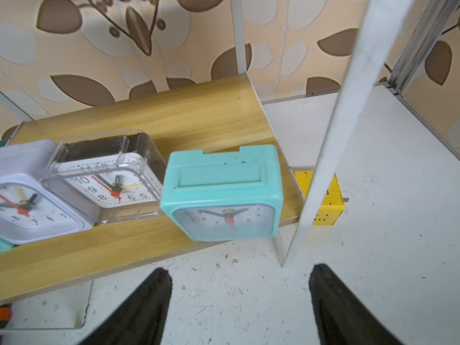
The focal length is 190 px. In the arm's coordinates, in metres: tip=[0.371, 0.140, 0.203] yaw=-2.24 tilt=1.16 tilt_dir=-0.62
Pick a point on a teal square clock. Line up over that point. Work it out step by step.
Teal square clock: pixel (222, 193)
Spot straight below the gripper: (256, 316)
Error right in the picture: about -0.005 m
Error up in the picture: about 0.033 m
Picture right, in the arm's axes = (cos(yaw), sin(yaw)) = (cos(-2.24), sin(-2.24)) = (-0.620, -0.784)
Picture up, in the arm's axes = (-sin(yaw), cos(yaw)) = (0.784, -0.620)
Move = error right * picture right + error up * picture up = -0.005 * (-0.620, -0.784) + 0.033 * (0.784, -0.620) = (0.029, -0.017) m
Target = tip + move = (0.371, 0.140) + (0.029, -0.017) = (0.400, 0.123) m
Distance to move = sqrt(0.029^2 + (-0.017)^2) = 0.034 m
Lined up before moving (within 0.02 m)? 0.034 >= 0.02, so no
